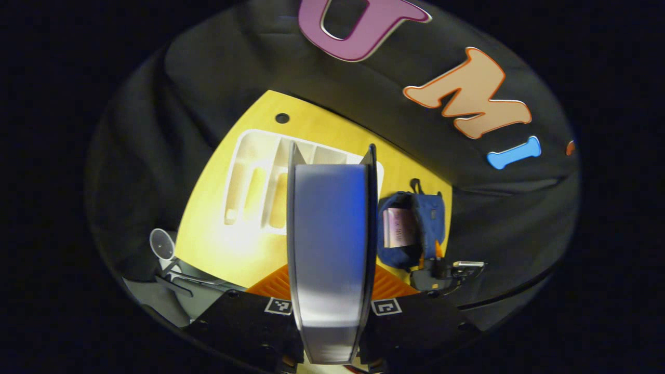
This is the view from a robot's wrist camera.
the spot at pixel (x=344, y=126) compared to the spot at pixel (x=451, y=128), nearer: The spot at pixel (x=451, y=128).
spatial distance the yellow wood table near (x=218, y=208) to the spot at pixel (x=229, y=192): 6.1 inches.
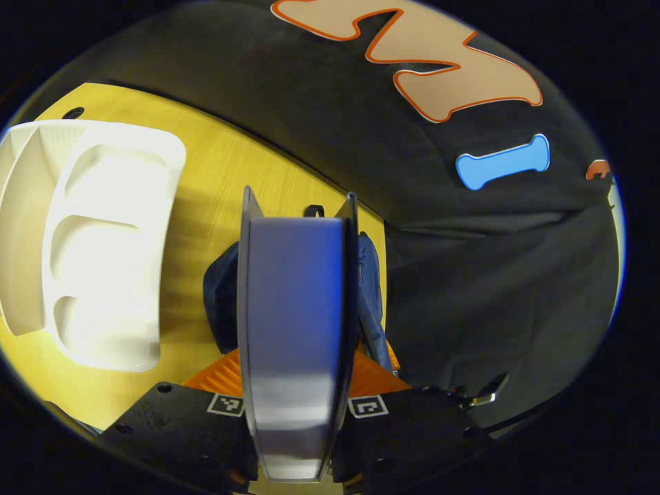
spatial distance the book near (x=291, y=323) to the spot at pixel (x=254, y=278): 0.8 inches.
